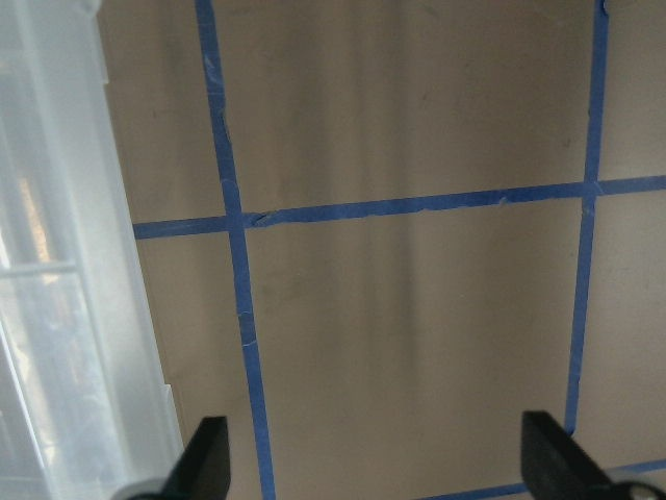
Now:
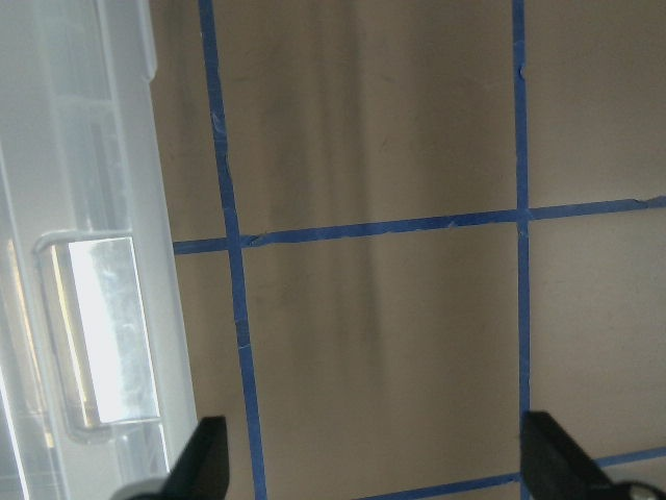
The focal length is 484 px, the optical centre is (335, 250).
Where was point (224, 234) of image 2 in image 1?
[223, 212]
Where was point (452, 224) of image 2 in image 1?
[503, 200]
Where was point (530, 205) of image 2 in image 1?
[600, 177]
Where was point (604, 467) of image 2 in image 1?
[652, 470]
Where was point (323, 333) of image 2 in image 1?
[342, 329]
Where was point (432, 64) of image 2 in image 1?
out of view
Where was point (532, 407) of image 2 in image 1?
[579, 409]
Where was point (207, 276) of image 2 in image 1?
[203, 262]
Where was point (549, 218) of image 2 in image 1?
[622, 193]
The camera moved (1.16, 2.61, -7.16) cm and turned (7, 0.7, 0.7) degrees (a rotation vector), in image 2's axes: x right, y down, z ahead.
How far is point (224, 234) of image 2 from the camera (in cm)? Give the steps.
Match in image 1: (223, 212)
Lens distortion: small
With the camera's turn undone = (223, 212) rotated by (-7, -0.7, -0.7) degrees = (217, 273)
Parallax in y = 273 − 234 = 39 px
Pixels from centre = 273 − 250 = 23 px
Depth = (focal length × move down − pixels from centre × move ahead) / parallax = (484 × 2.61 − 23 × (-7.16)) / 39 = (1263.24 − (-164.68)) / 39 = 1427.92 / 39 = 36.6 cm
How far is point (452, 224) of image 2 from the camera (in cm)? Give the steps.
Match in image 1: (503, 200)
Lens distortion: small
With the camera's turn undone = (503, 200) rotated by (-7, -0.7, -0.7) degrees = (495, 257)
Parallax in x = 495 − 452 = 43 px
Pixels from centre = 495 − 335 = 160 px
Depth = (focal length × move right − pixels from centre × move ahead) / parallax = (484 × 1.16 − 160 × (-7.16)) / 43 = (561.44 − (-1145.6)) / 43 = 1707.04 / 43 = 39.7 cm
